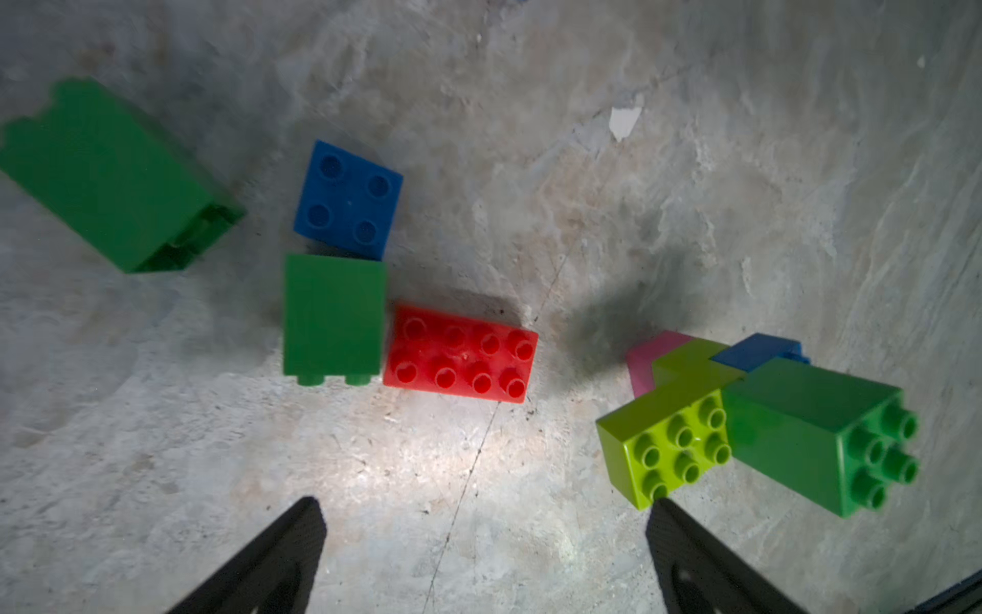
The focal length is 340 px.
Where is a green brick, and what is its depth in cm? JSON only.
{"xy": [820, 427], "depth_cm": 11.3}
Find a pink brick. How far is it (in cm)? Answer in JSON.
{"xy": [642, 354], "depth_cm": 18.8}
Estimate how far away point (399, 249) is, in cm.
15.1
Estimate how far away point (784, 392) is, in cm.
13.0
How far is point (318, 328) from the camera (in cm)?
11.8
